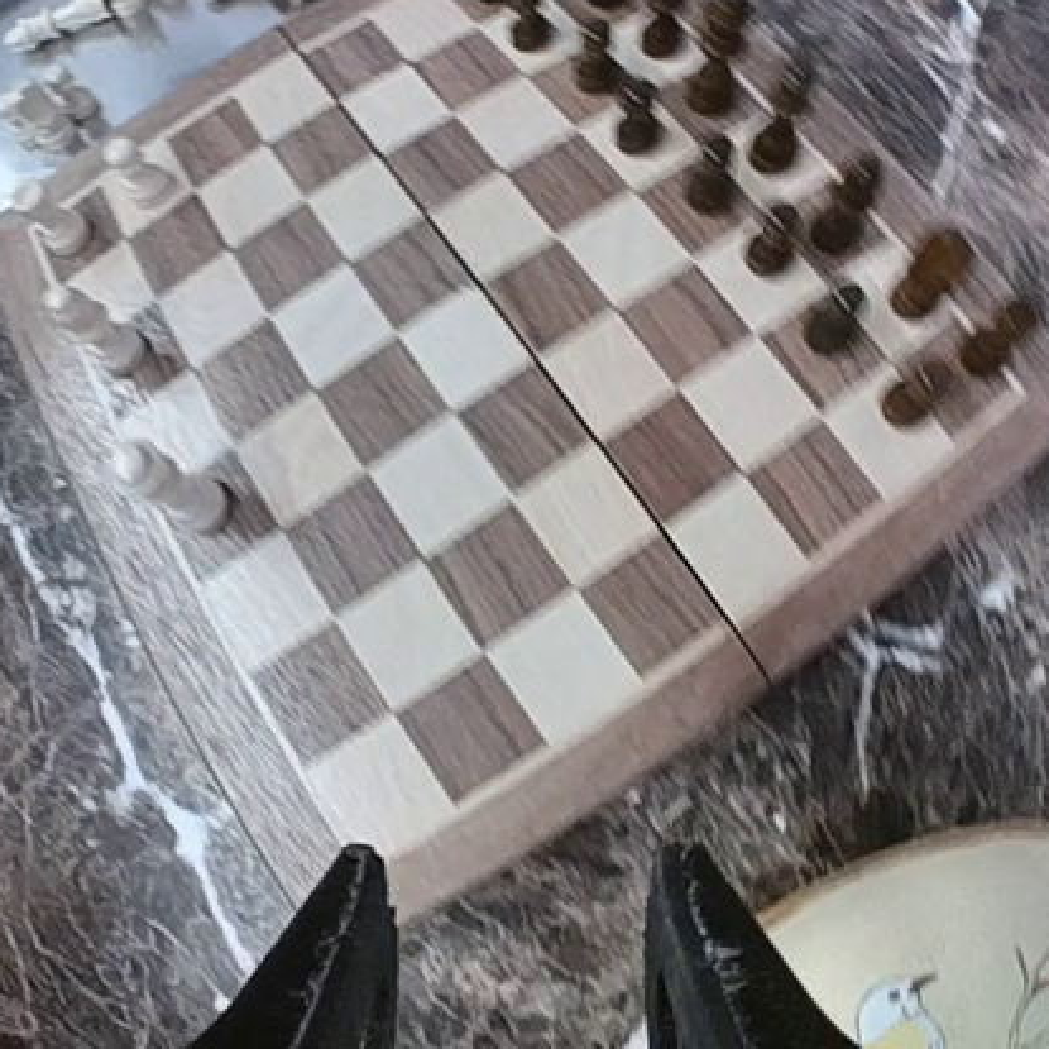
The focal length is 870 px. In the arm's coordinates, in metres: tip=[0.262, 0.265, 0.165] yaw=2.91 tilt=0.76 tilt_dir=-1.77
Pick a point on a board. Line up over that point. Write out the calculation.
Board: pixel (491, 393)
Going straight down, the gripper lands at: (541, 790)
Gap right in the picture ≈ -0.013 m
Gap up in the picture ≈ 0.111 m
Picture right, in the arm's axes = (cos(yaw), sin(yaw)) = (cos(2.91), sin(2.91)) = (-0.973, 0.230)
Picture up, in the arm's axes = (-sin(yaw), cos(yaw)) = (-0.230, -0.973)
Move = gap right × picture right + gap up × picture up = -0.013 × (-0.973, 0.230) + 0.111 × (-0.230, -0.973) = (-0.013, -0.111) m
Goal = tip + move = (0.262, 0.265) + (-0.013, -0.111) = (0.249, 0.154) m
Distance to move = √((-0.013)² + (-0.111)²) = 0.112 m
Lined up to begin with (within 0.02 m)? 0.112 ≥ 0.02, so no
